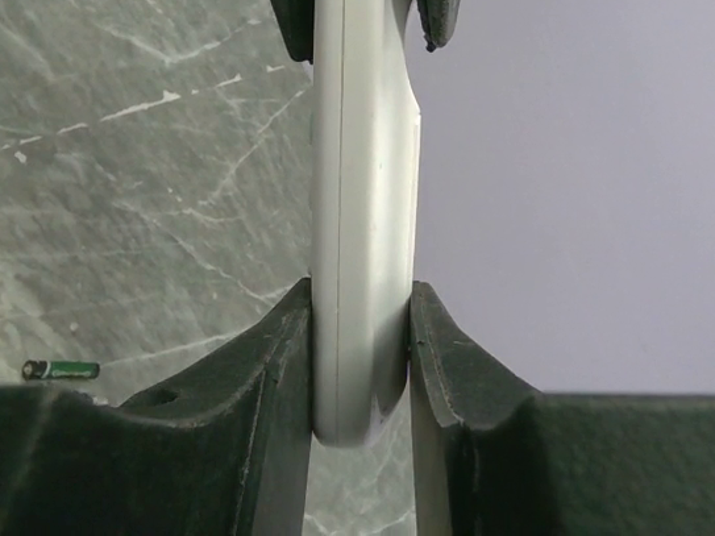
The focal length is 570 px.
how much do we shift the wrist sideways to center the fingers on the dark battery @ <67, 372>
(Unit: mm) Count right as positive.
-180
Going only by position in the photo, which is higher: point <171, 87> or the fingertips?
point <171, 87>
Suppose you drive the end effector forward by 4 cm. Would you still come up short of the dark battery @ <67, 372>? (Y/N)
Y
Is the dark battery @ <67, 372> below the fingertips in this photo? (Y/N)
Y
